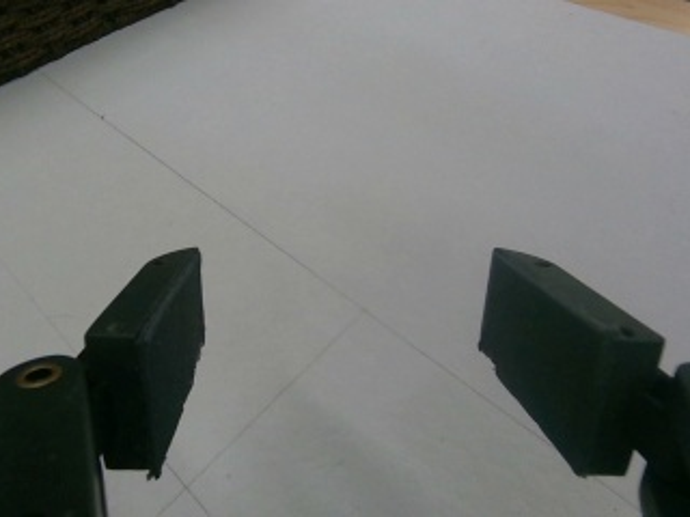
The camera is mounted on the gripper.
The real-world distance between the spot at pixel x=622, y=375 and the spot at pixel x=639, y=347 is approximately 0.2 in.
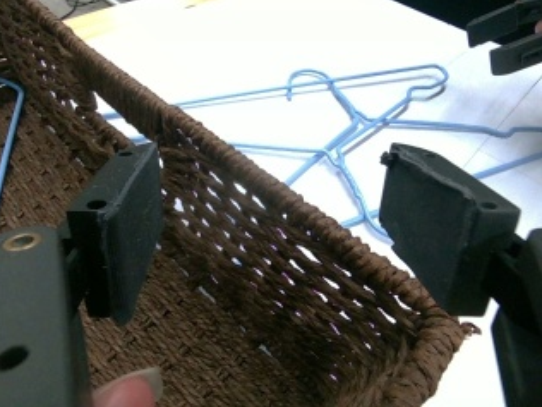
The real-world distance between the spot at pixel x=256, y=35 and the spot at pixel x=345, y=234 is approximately 15.5 in.
